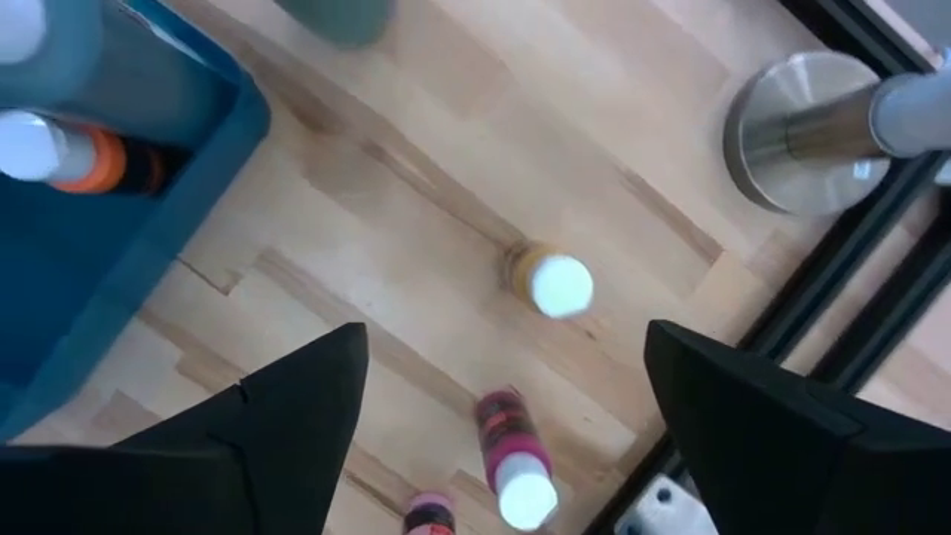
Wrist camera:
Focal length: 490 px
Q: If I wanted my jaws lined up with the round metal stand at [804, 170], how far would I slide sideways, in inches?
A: Right 7.6 in.
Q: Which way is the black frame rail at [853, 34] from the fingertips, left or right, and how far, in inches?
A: Right 8.7 in.
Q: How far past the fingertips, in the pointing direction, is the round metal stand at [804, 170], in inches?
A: ~7.9 in.
